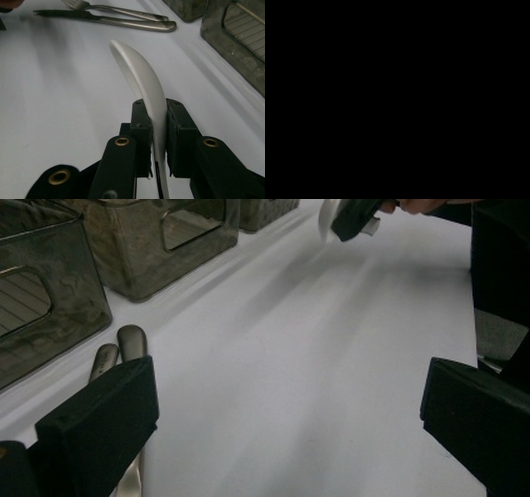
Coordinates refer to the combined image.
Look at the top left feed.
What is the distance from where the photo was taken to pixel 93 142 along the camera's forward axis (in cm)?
17.6

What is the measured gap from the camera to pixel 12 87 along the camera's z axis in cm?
23.0

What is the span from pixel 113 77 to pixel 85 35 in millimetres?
92

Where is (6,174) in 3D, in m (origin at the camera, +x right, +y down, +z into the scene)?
(-0.119, 0.071, 0.174)

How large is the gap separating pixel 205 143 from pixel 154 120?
26 millimetres

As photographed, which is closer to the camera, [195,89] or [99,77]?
[195,89]

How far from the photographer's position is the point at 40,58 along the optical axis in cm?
24.8

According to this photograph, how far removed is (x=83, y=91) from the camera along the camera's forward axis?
0.683 feet

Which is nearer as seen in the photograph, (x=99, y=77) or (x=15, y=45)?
(x=99, y=77)

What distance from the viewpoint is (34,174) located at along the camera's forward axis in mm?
170

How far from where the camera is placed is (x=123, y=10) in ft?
0.861

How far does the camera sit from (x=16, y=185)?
6.60 inches

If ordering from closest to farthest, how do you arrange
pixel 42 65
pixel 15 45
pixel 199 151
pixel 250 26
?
pixel 199 151 < pixel 250 26 < pixel 42 65 < pixel 15 45

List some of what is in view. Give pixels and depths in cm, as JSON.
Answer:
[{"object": "white spoon", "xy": [145, 83], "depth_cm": 9.1}, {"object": "metal fork", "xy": [112, 9], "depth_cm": 26.8}]

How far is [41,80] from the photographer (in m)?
0.227

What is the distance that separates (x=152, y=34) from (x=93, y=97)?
0.369 ft

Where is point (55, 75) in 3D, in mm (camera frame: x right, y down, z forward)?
(-97, -31, 228)
